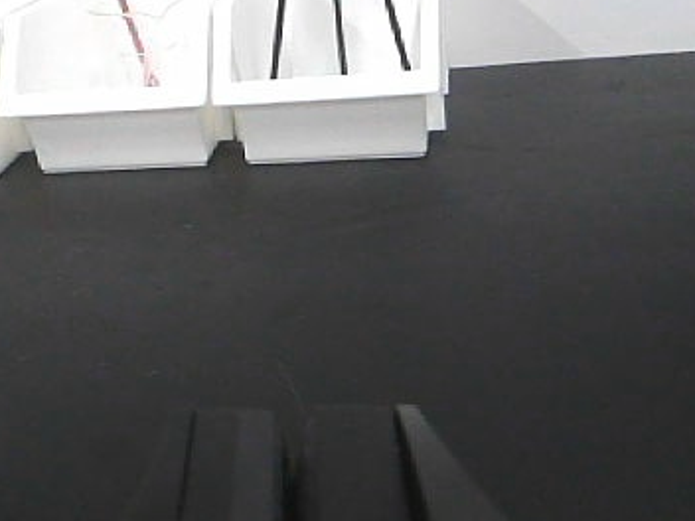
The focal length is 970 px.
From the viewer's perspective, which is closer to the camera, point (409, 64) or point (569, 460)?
point (569, 460)

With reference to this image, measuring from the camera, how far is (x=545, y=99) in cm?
75.9

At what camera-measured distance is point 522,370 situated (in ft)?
1.478

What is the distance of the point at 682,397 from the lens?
1.394 feet

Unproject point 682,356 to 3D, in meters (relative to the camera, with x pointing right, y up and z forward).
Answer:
(0.149, -0.043, 0.452)

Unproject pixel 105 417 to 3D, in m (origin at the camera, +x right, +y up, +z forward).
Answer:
(-0.109, -0.071, 0.440)

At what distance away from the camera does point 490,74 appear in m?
0.836

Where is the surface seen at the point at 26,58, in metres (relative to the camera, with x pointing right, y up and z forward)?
(-0.229, 0.144, 0.682)

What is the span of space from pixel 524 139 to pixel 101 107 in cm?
29.6

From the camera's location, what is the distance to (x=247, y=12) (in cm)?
70.1

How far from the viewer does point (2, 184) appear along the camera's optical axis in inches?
27.39

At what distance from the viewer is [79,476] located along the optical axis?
0.406 metres

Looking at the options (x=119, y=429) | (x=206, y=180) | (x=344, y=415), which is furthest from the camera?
(x=206, y=180)

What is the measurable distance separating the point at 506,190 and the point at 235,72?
205 mm

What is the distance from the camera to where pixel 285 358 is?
0.473 m

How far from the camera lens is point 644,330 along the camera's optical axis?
0.472 meters

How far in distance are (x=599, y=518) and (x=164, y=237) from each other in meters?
0.326

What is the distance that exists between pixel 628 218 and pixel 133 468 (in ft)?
1.055

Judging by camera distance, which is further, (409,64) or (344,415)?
(409,64)

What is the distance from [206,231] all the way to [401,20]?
0.262 m

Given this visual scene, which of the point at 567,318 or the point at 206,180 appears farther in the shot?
the point at 206,180

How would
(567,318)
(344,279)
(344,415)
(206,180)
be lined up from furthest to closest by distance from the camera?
(206,180) → (344,279) → (567,318) → (344,415)

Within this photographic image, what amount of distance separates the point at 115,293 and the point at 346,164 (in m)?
0.207
